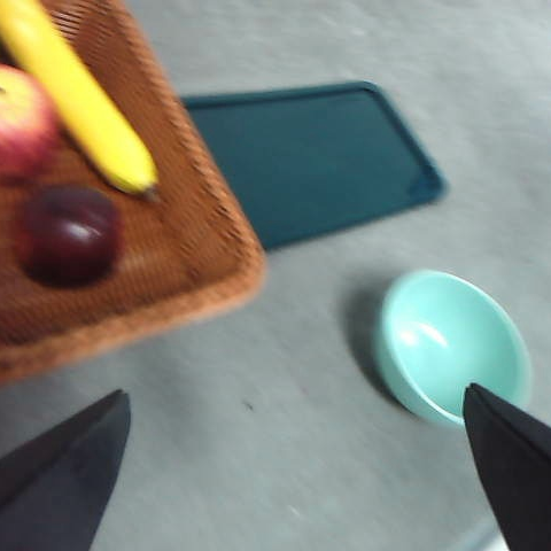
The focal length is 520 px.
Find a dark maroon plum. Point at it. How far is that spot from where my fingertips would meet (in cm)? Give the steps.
Where the fingertips would meet: at (303, 401), depth ~ 12.3 cm
Dark maroon plum: at (67, 224), depth ~ 29.6 cm
Forward = object depth - fingertip depth = 29.6 - 12.3 = 17.3 cm
Right of the fingertips ~ -13.2 cm
Down from the fingertips ~ -5.9 cm
Distance = sqrt(forward**2 + right**2 + down**2) = sqrt(17.3**2 + (-13.2)**2 + (-5.9)**2) = 22.5 cm
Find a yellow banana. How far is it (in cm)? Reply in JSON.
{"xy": [100, 129], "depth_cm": 36.2}
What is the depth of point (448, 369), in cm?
43.4
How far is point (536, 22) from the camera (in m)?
0.87
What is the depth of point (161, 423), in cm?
33.3
